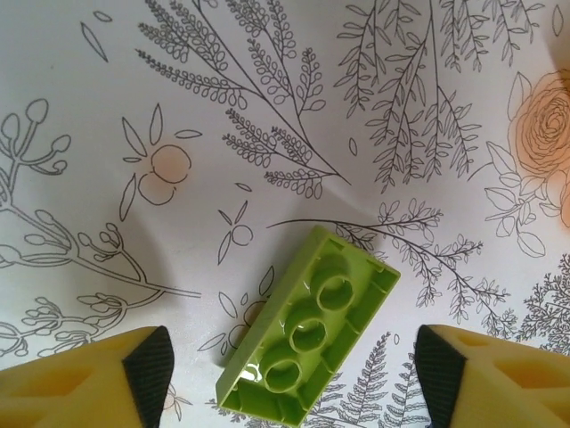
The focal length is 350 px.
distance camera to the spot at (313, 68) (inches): 3.9
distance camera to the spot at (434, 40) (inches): 4.2
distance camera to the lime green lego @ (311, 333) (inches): 4.5
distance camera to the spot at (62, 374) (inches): 2.8
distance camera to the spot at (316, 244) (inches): 4.2
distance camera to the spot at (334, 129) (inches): 4.2
